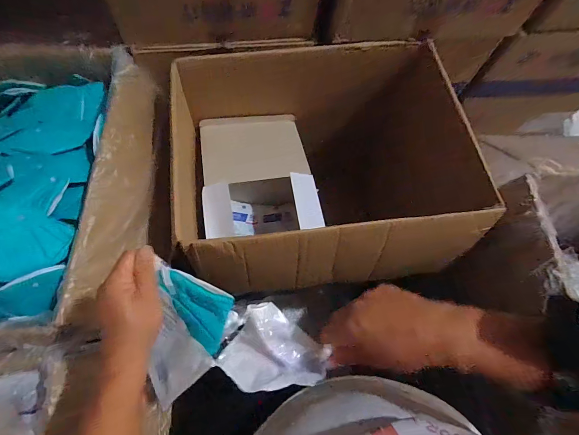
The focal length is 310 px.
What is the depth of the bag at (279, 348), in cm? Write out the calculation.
Edges: (216, 359), (328, 359)
Actual size: about 12.3 cm
Size in pixels = 328 - 216 = 112 px
Distance = focal length * actual size / size in pixels = 310 * 12.3 / 112 = 34.0 cm
